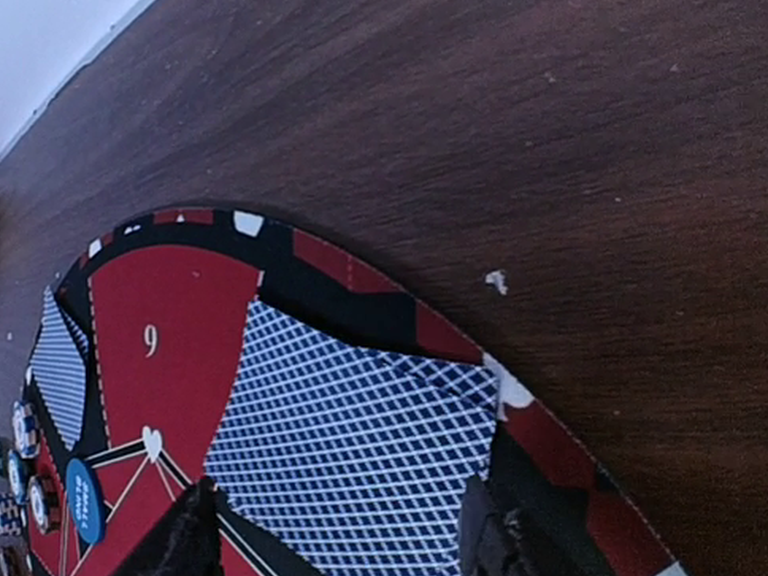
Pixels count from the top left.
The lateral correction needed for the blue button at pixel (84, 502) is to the left.
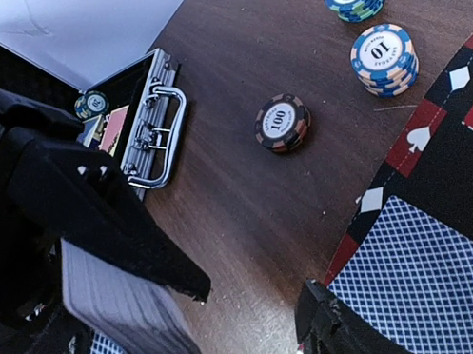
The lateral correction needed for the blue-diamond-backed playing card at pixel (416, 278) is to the right.
